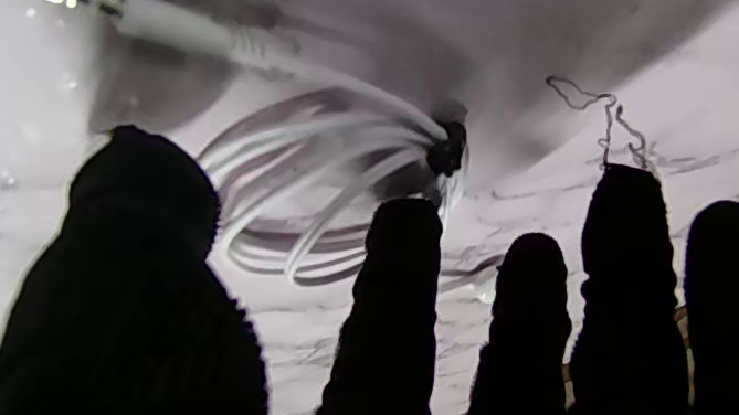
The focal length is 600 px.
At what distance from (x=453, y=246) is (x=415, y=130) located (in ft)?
0.278

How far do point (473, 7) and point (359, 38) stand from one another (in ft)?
0.072

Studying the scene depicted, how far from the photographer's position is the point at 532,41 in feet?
0.399

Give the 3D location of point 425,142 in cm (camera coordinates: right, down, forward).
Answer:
(1.3, -1.4, 13.3)

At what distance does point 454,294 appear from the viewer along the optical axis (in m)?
0.251

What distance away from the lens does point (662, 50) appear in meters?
0.135

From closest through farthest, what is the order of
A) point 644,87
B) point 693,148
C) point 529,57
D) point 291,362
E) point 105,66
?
point 105,66
point 529,57
point 644,87
point 693,148
point 291,362

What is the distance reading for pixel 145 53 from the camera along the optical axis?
0.345 ft

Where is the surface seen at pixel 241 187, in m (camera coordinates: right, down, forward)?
(-0.025, -0.004, 0.132)

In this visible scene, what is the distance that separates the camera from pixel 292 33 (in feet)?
0.352

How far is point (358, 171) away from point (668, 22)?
0.079 m

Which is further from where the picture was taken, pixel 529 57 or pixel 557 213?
pixel 557 213

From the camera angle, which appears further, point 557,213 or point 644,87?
point 557,213

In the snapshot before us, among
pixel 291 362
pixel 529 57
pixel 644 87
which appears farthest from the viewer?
pixel 291 362

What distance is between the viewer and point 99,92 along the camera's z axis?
111 millimetres

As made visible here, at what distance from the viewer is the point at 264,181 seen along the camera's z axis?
0.133 m

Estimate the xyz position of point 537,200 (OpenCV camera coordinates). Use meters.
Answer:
(0.055, -0.002, 0.191)

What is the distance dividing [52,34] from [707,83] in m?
0.150

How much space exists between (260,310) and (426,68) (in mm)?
116

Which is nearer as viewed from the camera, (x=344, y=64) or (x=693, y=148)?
(x=344, y=64)

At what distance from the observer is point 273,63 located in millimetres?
112

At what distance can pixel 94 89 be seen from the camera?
0.110 m
